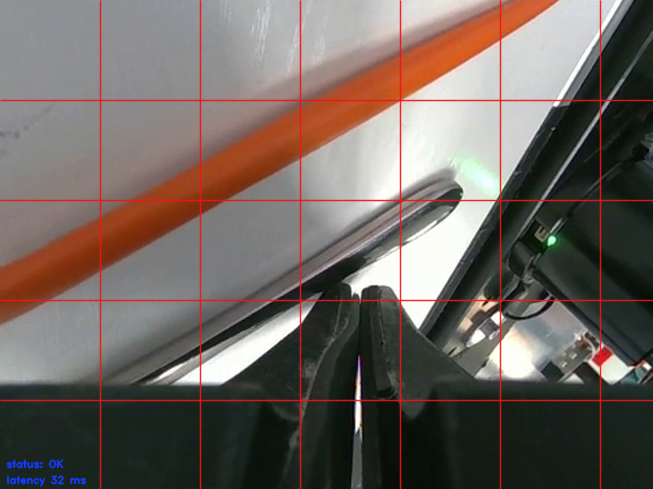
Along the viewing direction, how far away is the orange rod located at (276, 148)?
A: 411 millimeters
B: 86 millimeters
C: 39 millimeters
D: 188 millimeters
B
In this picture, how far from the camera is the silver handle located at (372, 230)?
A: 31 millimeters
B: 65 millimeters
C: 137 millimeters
C
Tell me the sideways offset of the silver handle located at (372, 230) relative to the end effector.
right: 4 millimeters
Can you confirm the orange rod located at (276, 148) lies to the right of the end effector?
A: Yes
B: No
B
